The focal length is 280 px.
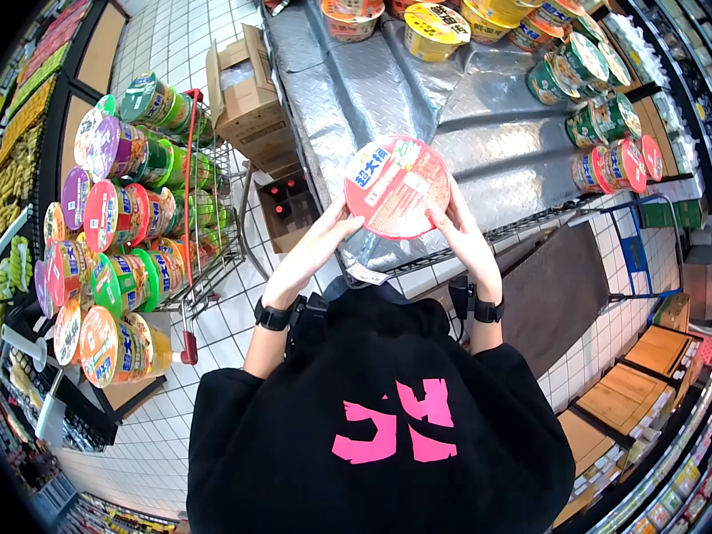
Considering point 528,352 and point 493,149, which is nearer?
point 493,149

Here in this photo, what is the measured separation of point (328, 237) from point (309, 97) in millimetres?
475

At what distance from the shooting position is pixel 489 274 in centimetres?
34.1

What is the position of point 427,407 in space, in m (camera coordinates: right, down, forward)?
(0.069, 0.142, 0.242)

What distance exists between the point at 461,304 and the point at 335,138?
1.468 ft

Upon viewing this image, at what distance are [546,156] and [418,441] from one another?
0.77m

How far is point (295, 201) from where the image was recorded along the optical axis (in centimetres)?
132.2

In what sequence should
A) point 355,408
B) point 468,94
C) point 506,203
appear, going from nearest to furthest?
point 355,408 < point 468,94 < point 506,203

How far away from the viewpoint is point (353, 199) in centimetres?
36.8

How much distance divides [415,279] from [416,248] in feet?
3.09

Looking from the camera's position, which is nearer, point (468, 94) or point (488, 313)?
point (488, 313)

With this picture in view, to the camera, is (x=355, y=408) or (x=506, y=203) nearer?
(x=355, y=408)

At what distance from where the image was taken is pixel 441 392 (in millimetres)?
260

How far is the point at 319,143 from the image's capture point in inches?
22.93

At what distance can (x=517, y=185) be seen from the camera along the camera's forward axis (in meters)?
0.61

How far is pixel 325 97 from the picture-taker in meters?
0.58

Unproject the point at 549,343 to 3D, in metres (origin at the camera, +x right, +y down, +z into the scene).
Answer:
(1.172, 0.478, 1.323)

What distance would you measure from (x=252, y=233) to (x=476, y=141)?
1.30 metres

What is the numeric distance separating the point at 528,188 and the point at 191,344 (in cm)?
91.8

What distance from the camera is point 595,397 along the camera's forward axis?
54.98 inches

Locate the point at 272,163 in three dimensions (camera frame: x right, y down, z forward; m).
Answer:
(-0.375, -0.454, 1.118)

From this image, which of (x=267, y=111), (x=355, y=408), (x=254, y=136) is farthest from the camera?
(x=254, y=136)

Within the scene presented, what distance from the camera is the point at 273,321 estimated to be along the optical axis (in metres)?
0.34
